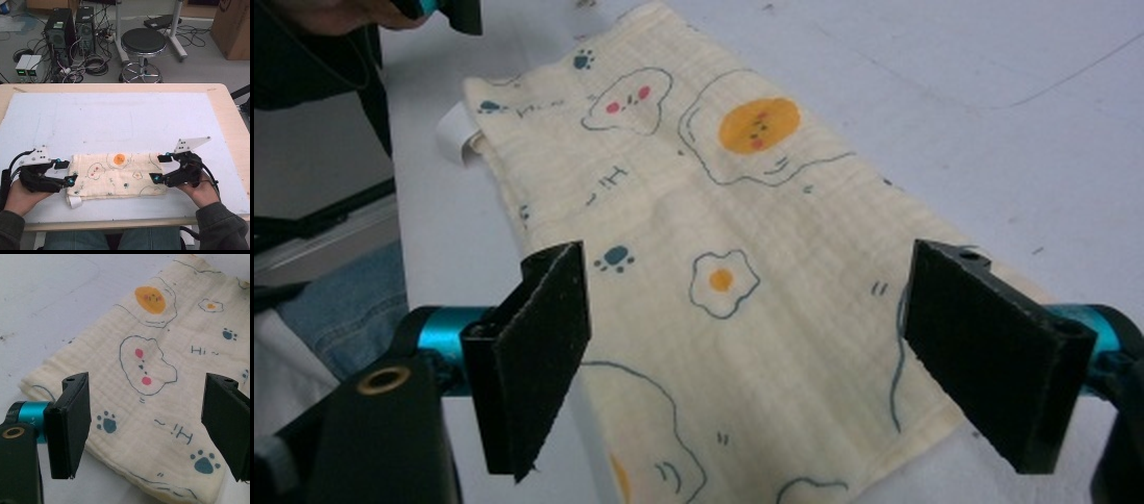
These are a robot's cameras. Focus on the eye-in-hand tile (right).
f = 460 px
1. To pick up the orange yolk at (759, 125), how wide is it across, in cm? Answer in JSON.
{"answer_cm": 3.7}
